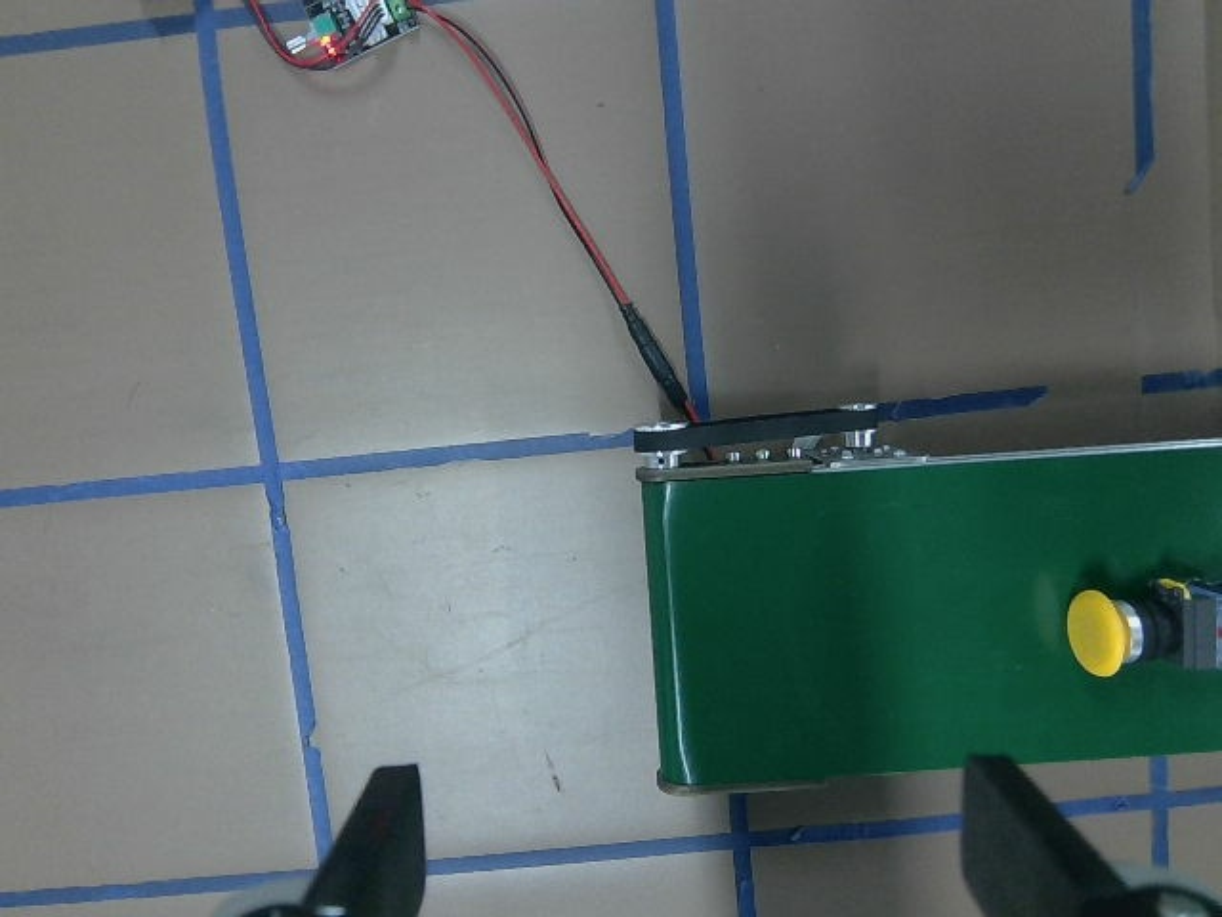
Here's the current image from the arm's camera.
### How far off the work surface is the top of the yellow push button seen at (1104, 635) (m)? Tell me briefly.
Its top is 0.107 metres up.

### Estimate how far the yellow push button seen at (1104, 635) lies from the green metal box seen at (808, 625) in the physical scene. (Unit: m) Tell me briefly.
Somewhere around 0.132 metres.

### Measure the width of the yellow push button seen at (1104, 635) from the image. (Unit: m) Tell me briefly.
0.033 metres

